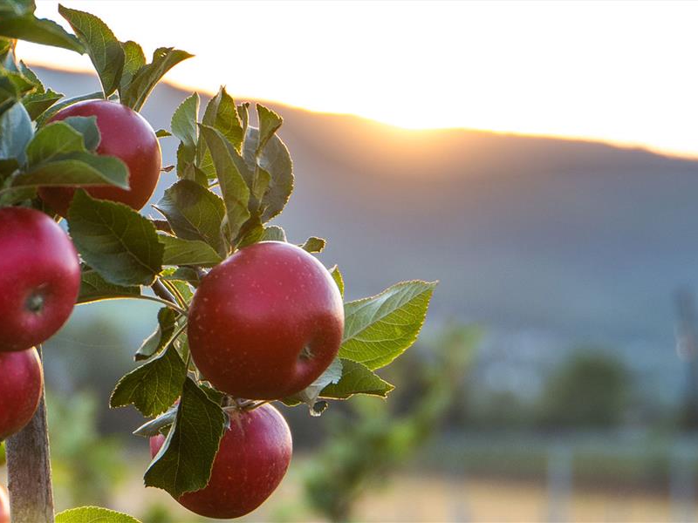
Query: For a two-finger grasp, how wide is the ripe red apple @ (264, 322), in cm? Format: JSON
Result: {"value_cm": 7.5}
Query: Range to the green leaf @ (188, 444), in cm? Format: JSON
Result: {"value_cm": 77.0}
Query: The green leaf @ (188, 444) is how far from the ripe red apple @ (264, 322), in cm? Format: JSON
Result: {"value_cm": 10.4}
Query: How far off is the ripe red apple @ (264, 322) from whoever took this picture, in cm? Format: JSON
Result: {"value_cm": 69.8}
